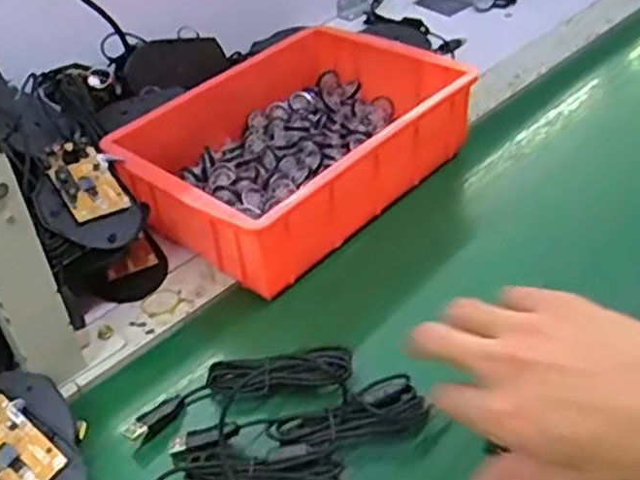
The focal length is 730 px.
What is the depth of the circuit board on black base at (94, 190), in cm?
57.9
